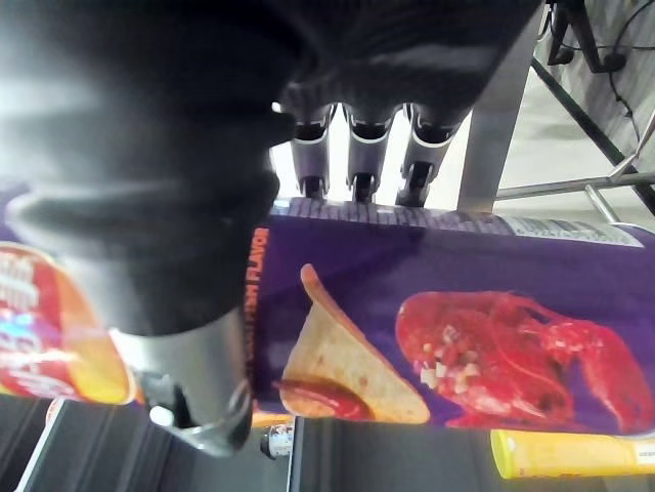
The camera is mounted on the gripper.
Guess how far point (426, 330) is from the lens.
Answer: The camera sees point (426, 330) at a depth of 86 mm.
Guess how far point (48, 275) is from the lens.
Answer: The camera sees point (48, 275) at a depth of 80 mm.
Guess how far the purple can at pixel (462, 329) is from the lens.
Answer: The camera sees the purple can at pixel (462, 329) at a depth of 86 mm.
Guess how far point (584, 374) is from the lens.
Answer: The camera sees point (584, 374) at a depth of 86 mm.
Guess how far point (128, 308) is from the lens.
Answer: The camera sees point (128, 308) at a depth of 58 mm.
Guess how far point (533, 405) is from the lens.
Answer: The camera sees point (533, 405) at a depth of 86 mm.
